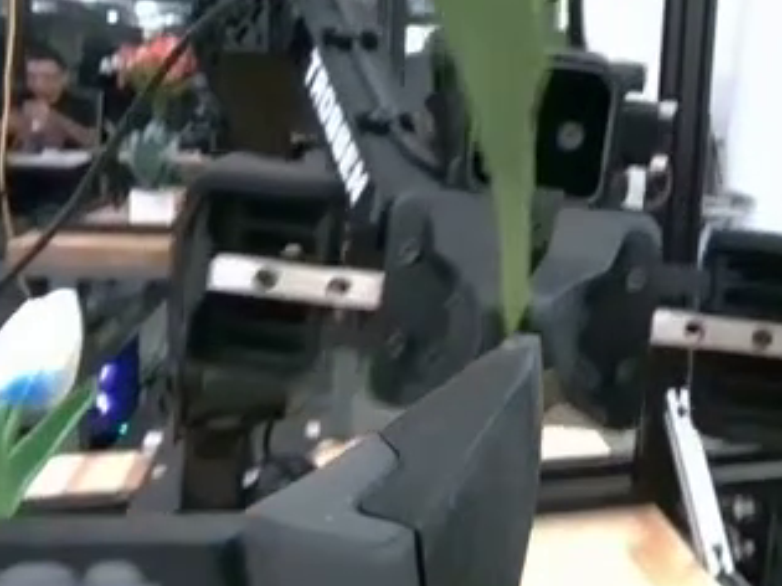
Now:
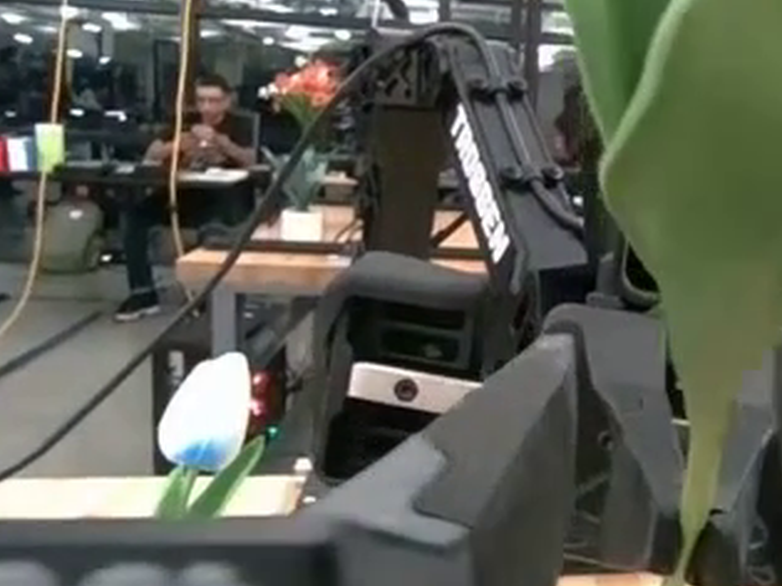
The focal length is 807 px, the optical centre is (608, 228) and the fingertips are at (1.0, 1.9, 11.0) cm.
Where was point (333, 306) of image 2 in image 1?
[190, 205]
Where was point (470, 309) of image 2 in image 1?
[326, 201]
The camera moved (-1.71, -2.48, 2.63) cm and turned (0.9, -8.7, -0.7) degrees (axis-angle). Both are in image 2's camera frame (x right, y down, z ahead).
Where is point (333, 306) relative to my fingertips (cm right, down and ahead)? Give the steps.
Match in image 1: (190, 205)
Lens distortion: small
Corrected for the turn = (190, 205) rotated by (-0.9, 8.7, 0.7) degrees = (335, 215)
Disparity in y = 215 - 306 = -91 px
Pixels from centre = 215 - 228 = -13 px
Depth = (focal length * move down - pixels from centre * move ahead) / disparity = (807 * (-2.48) - (-13) * 2.63) / (-91) = (-2001.36 - (-34.19)) / (-91) = -1967.17 / (-91) = 21.6 cm
Right of the camera = (x - centre x) * depth / focal length = (333 - 608) * 21.6 / 807 = -7.4 cm
Down from the camera = (y - centre y) * depth / focal length = (306 - 228) * 21.6 / 807 = 2.1 cm
From the fingertips = (right, down, depth) - fingertips = (-7.4, 2.1, 21.6) - (1.0, 1.9, 11.0) = (-8.4, 0.2, 10.6) cm
Would closing now pinch that exact spot? no
